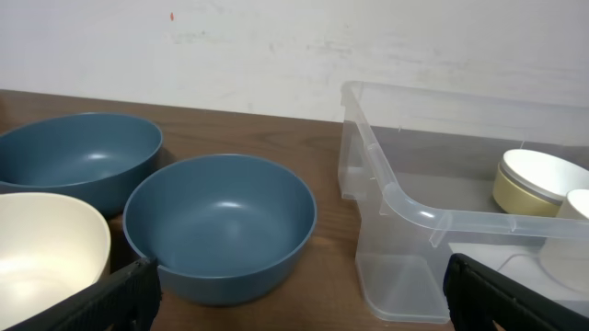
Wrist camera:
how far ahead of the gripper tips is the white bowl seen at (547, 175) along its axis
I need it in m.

Close to 0.269m.

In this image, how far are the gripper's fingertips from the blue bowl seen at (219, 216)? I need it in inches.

Looks like 10.4in.

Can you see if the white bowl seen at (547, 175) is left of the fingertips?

No

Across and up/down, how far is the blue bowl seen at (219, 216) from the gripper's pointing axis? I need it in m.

It's 0.089m left and 0.130m down.

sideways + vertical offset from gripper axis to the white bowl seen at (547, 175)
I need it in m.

Move the gripper 0.323m right and 0.106m down.

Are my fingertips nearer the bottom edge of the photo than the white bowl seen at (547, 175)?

Yes.

